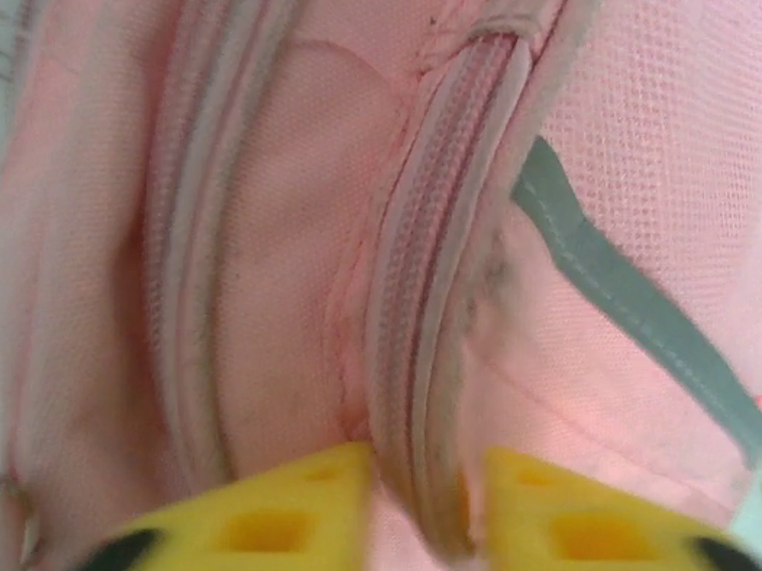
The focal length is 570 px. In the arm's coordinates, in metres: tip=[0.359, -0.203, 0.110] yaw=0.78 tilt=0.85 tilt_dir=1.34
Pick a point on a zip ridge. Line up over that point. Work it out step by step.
Zip ridge: at (425, 319)
Going straight down, the gripper lands at: (427, 478)
Error right in the image ~ -0.006 m
Error up in the image ~ 0.028 m
Image right, in the arm's axes = (cos(yaw), sin(yaw)) = (cos(0.78), sin(0.78)) = (0.711, 0.703)
Image up, in the arm's axes = (-sin(yaw), cos(yaw)) = (-0.703, 0.711)
Move = error right * image right + error up * image up = -0.006 * (0.711, 0.703) + 0.028 * (-0.703, 0.711) = (-0.024, 0.016) m
Goal = tip + move = (0.359, -0.203) + (-0.024, 0.016) = (0.335, -0.187) m
Distance to move = sqrt((-0.024)**2 + 0.016**2) = 0.029 m
Already lined up (within 0.02 m)? 0.029 >= 0.02, so no
